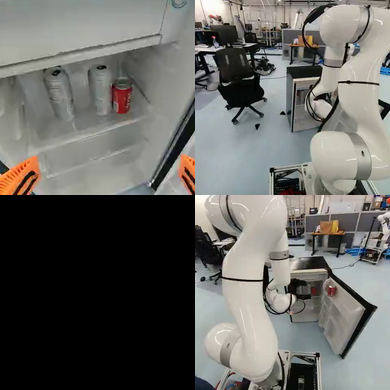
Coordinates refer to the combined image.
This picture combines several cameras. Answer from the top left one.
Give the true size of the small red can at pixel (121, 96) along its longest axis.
10.8 centimeters

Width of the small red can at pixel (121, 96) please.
5.6 centimeters

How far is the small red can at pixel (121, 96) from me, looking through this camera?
50.5 centimeters

